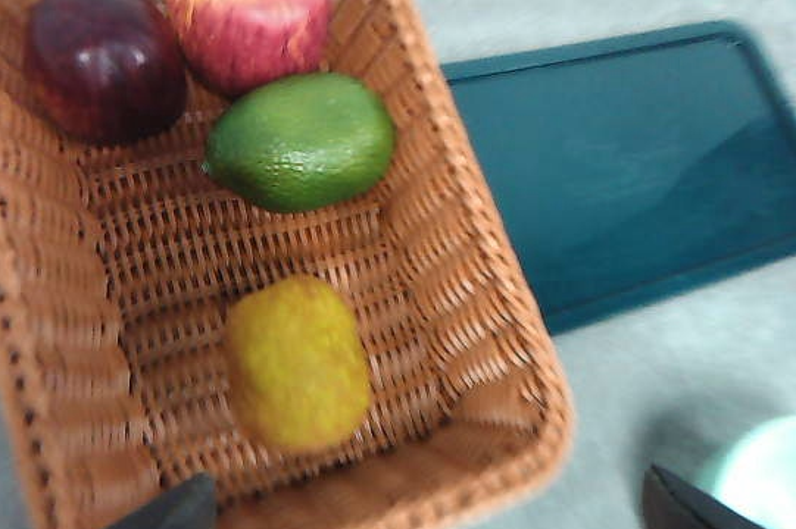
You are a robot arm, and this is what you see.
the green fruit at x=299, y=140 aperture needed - 5.5 cm
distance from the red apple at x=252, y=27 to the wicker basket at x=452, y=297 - 14.0 cm
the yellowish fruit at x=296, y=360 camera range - 25.2 cm
